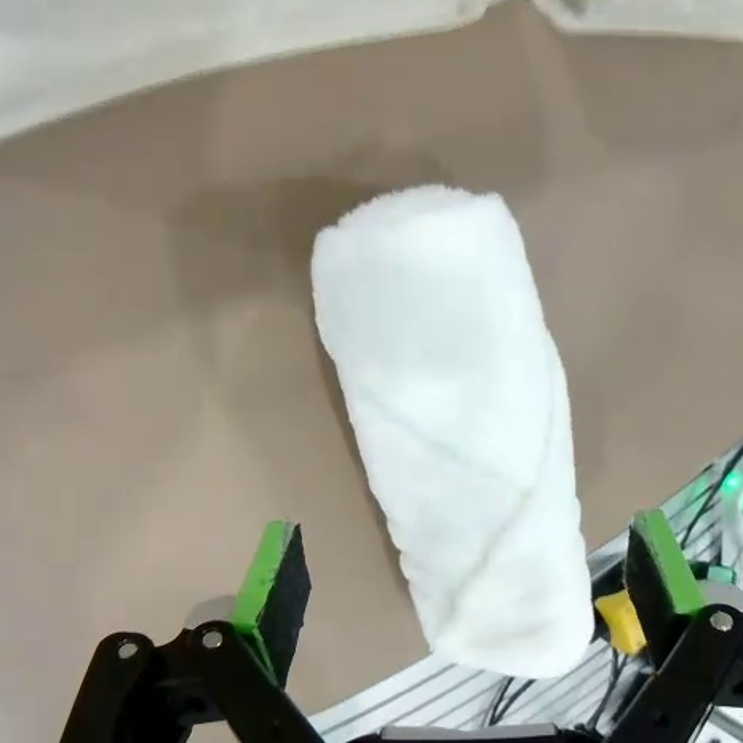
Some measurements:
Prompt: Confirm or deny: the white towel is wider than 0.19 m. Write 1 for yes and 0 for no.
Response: 0

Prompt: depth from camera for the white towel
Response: About 0.203 m

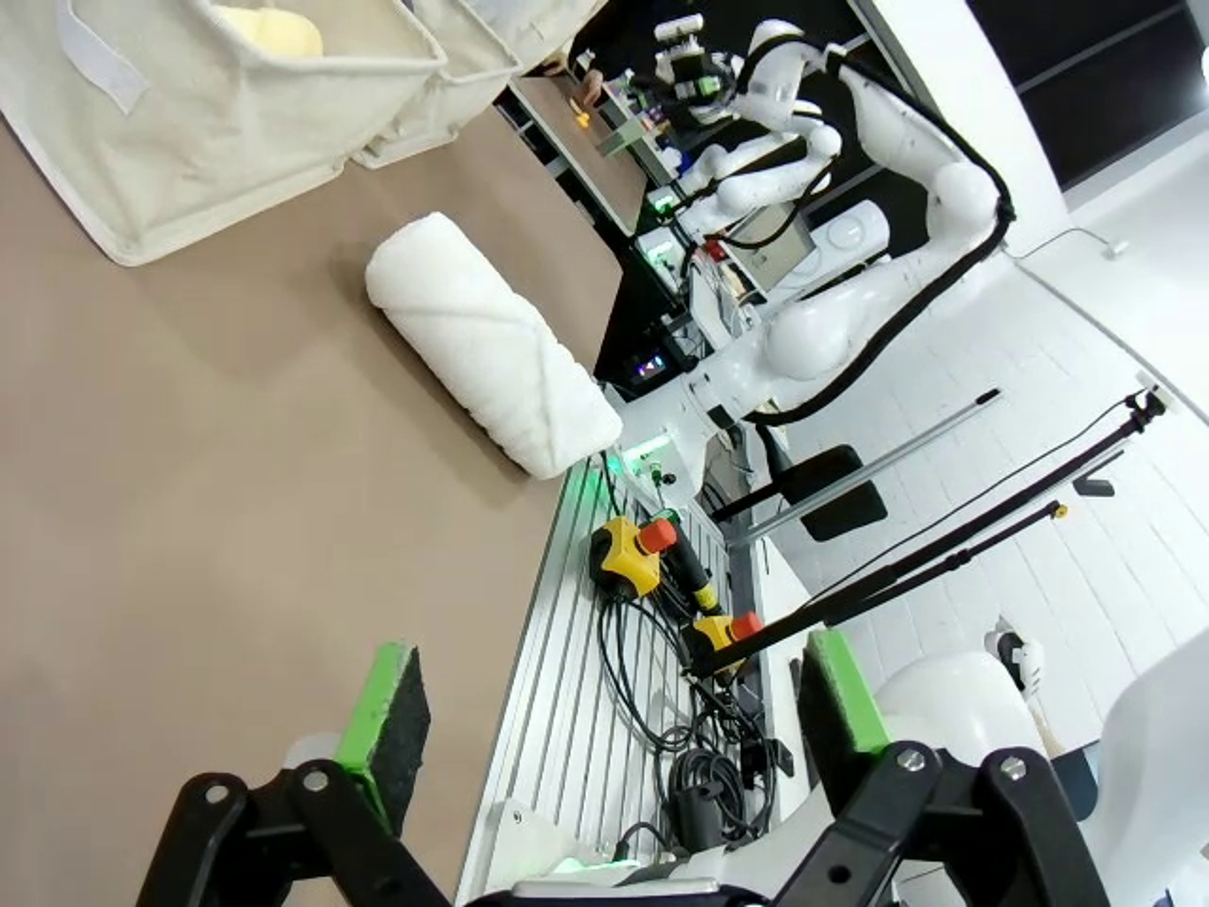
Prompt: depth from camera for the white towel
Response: About 0.458 m

